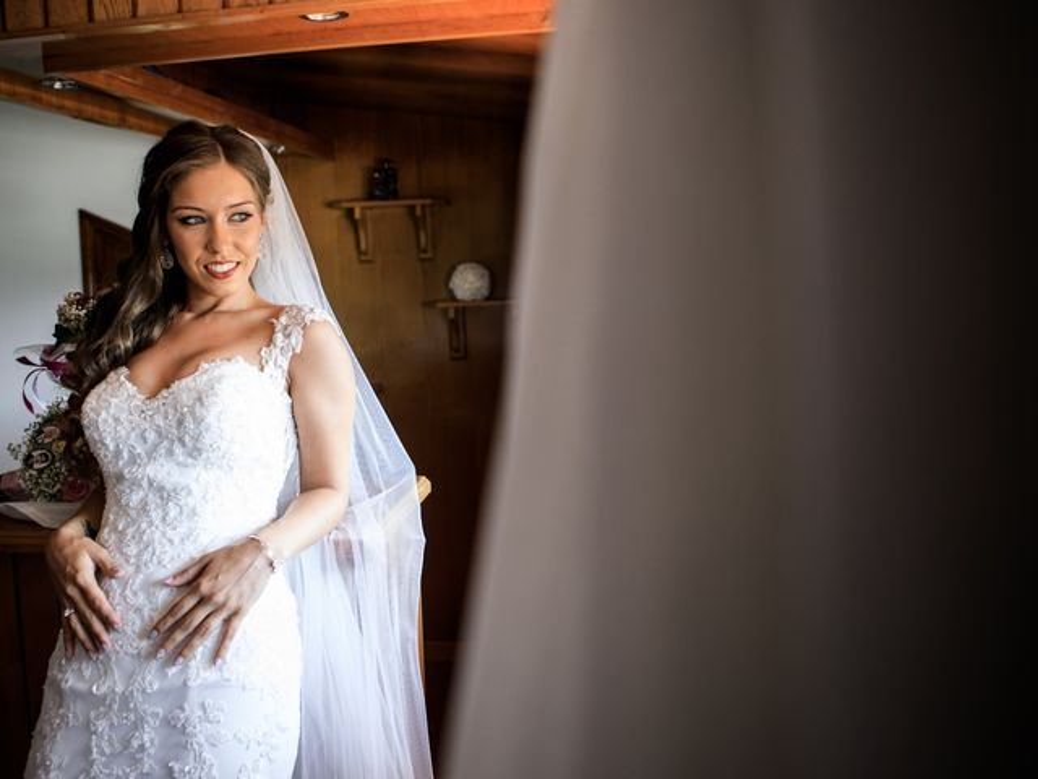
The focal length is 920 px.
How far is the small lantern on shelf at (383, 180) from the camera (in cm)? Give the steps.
Opposite edges: (382, 156), (382, 200)
True size ≈ 25.4 cm
Size in pixels = 200 - 156 = 44 px
Depth = focal length × true size / size in pixels = 920 × 25.4 / 44 = 531.1 cm
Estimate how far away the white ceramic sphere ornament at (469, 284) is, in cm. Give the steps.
Opposite edges: (448, 281), (491, 281)
True size ≈ 24.8 cm
Size in pixels = 491 - 448 = 43 px
Depth = focal length × true size / size in pixels = 920 × 24.8 / 43 = 530.6 cm
